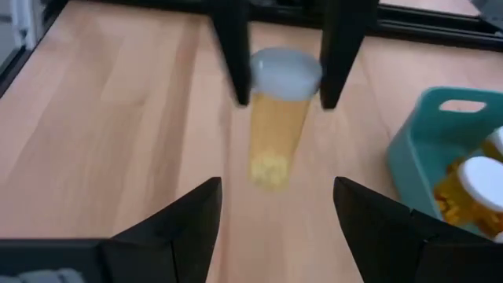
> teleop check: sideways distance from claw to the yellow medicine bottle at (468,192)? I need it in cm. Digits only. Positive means right.
+15.8
> how far should the hand go to the side and up or down to be in front of the white cap at (287,71)
I need it in cm. Digits only. Count right and down as positive.
[+0.1, -4.8]
> Is the teal bin at (441,134) still farther away than 30 centimetres along the line the tool tip is pointing? Yes or no?
no
> gripper has to go right for the teal bin at (441,134)? Yes or no?
yes
> Need the vertical delta between the gripper's pointing axis and the yellow medicine bottle at (468,192) in tool coordinates. I need it in cm. Digits only. Use signs: + is down.
+4.9
